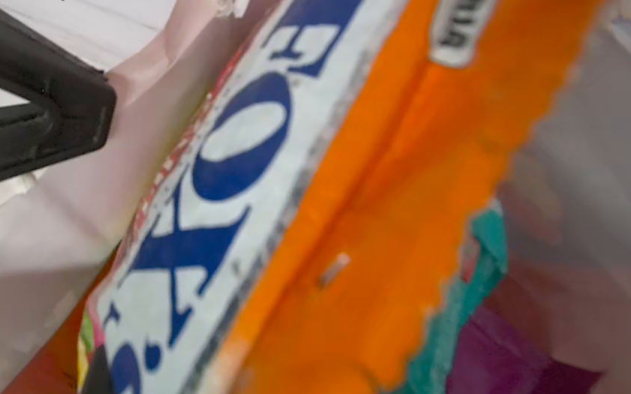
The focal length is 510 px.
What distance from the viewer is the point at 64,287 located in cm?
12.6

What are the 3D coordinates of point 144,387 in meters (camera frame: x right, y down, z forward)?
(-0.024, 0.025, 0.072)

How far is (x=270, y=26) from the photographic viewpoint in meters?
0.09

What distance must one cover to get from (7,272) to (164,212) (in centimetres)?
5.5

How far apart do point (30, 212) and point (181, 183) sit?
49 millimetres

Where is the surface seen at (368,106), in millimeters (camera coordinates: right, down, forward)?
(6, -11, 70)

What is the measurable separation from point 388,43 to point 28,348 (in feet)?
0.38

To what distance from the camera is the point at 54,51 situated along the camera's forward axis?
0.10 metres

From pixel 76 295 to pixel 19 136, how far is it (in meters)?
0.05

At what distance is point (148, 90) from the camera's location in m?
0.11

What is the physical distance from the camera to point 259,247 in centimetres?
7.1

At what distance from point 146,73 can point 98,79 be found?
0.01 m

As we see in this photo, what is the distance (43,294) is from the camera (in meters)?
0.12

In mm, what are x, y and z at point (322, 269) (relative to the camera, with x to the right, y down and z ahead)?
(0, 8, 69)

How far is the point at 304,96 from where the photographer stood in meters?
0.07

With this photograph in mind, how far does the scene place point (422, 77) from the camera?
7.0 centimetres

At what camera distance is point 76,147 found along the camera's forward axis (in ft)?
0.34
